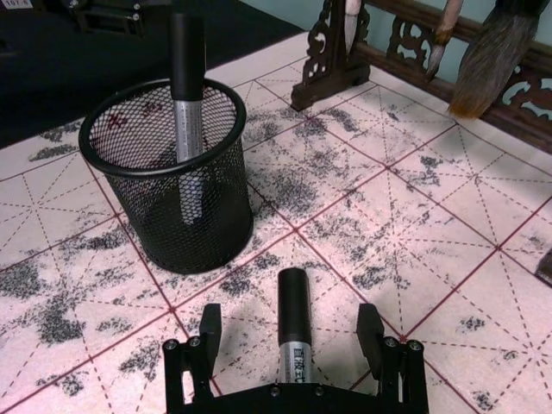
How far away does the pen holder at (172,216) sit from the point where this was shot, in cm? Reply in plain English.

Close to 18.6 cm.

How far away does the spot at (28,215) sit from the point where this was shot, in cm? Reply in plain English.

Close to 26.8 cm.

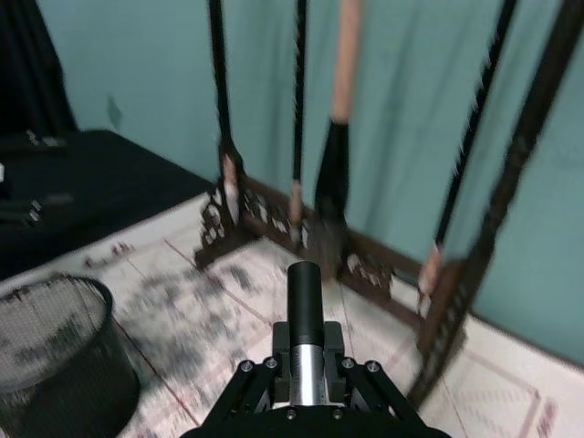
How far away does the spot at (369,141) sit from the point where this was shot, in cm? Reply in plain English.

Close to 36.6 cm.

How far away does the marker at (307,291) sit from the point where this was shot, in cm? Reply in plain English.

Close to 16.7 cm.

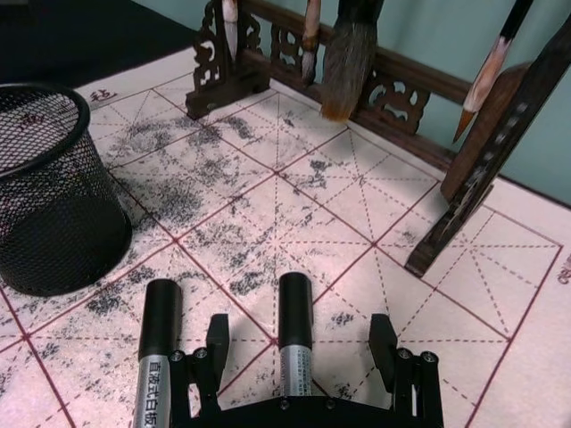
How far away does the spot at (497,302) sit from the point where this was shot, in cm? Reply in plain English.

Close to 22.5 cm.

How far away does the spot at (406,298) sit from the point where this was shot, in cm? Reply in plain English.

Close to 22.5 cm.

